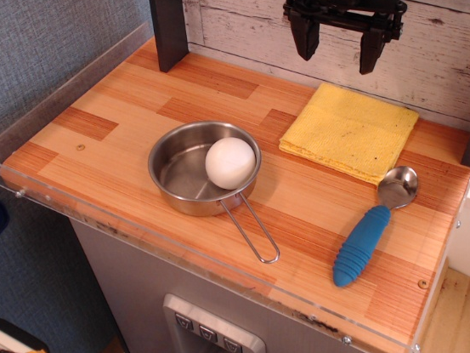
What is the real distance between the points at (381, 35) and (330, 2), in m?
0.049
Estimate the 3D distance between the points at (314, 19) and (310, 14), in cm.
0.6
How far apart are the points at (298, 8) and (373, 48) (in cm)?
7.1
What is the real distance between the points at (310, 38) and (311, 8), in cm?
3.0
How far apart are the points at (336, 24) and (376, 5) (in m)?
0.040
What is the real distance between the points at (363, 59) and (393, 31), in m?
0.037
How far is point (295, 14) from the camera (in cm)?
43.5
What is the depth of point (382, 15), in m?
0.414
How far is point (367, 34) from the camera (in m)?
0.416
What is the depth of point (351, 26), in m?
0.430
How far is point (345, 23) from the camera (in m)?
0.430
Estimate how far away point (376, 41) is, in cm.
41.7
